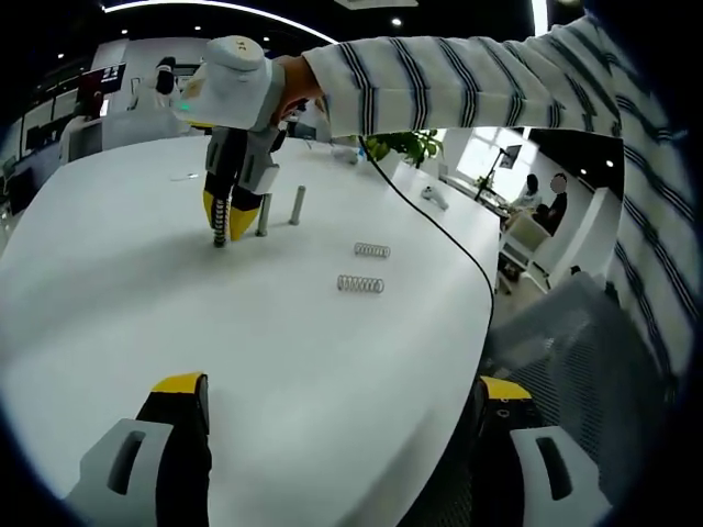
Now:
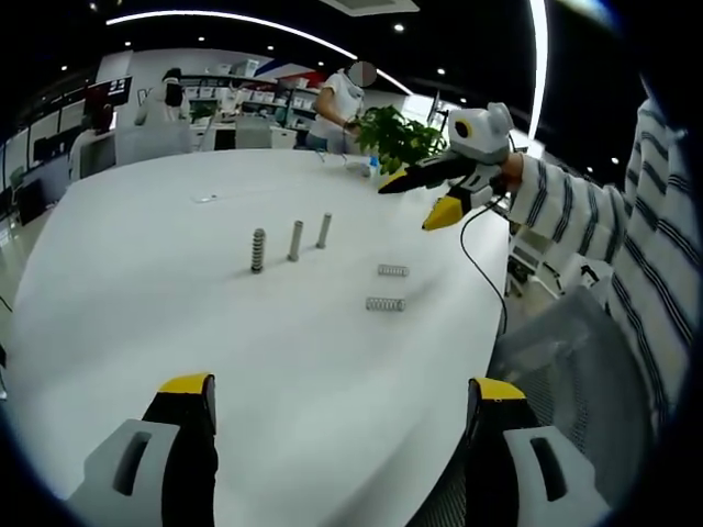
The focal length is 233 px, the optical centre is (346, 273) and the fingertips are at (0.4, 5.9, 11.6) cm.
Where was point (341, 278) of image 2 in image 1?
[312, 254]
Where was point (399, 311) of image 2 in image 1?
[377, 293]
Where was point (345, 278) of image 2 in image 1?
[317, 255]
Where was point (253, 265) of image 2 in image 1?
[216, 238]
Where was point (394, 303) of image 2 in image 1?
[371, 283]
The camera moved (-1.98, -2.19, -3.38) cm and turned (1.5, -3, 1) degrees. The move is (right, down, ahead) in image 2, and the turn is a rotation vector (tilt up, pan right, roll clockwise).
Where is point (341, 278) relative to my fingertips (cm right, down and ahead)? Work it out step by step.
Match in image 1: (312, 254)
Lens distortion: small
Corrected for the turn = (312, 254) rotated by (-1.5, 3, -1) degrees = (324, 261)
Disparity in x = 324 - 341 = -17 px
Pixels from centre = 324 - 346 = -22 px
Depth = (focal length × move right - pixels from centre × move ahead) / disparity = (233 × (-1.98) - (-22) × (-3.38)) / (-17) = (-461.34 - 74.36) / (-17) = -535.7 / (-17) = 31.5 cm
Right of the camera = (x - centre x) × depth / focal length = (341 - 346) × 31.5 / 233 = -0.7 cm
Down from the camera = (y - centre y) × depth / focal length = (278 - 273) × 31.5 / 233 = 0.7 cm
From the fingertips = (right, down, depth) - fingertips = (-0.7, 0.7, 31.5) - (0.4, 5.9, 11.6) = (-1.1, -5.2, 19.9) cm
Between the fingers? no
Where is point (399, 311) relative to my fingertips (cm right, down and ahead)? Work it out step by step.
Match in image 1: (377, 293)
Lens distortion: too large to triangulate
Estimated depth ≈ 30.0 cm
Right of the camera ≈ 7.0 cm
Down from the camera ≈ 5.1 cm
From the fingertips = (right, down, depth) - fingertips = (7.0, 5.1, 30.0) - (0.4, 5.9, 11.6) = (6.6, -0.8, 18.4) cm
Between the fingers? no
